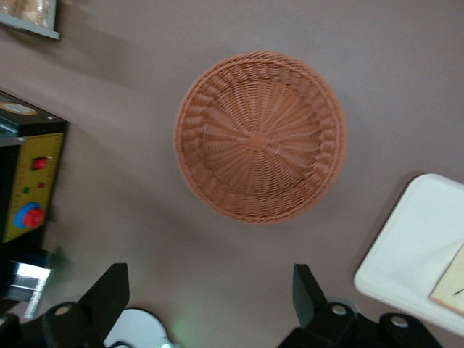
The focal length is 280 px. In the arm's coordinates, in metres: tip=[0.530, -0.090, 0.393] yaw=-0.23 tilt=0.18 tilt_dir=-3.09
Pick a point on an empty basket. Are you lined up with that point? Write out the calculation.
Empty basket: pixel (261, 135)
Spot straight below the gripper: (261, 162)
Gap right in the image ≈ -0.001 m
Gap up in the image ≈ 0.049 m
Image right, in the arm's axes = (cos(yaw), sin(yaw)) = (cos(-0.23), sin(-0.23)) = (0.974, -0.228)
Image up, in the arm's axes = (-sin(yaw), cos(yaw)) = (0.228, 0.974)
Move = gap right × image right + gap up × image up = -0.001 × (0.974, -0.228) + 0.049 × (0.228, 0.974) = (0.010, 0.048) m
New position = tip + move = (0.530, -0.090) + (0.010, 0.048) = (0.540, -0.042) m
Distance to move = √(0.010² + 0.048²) = 0.049 m
Lined up (within 0.02 m)? 0.049 ≥ 0.02, so no
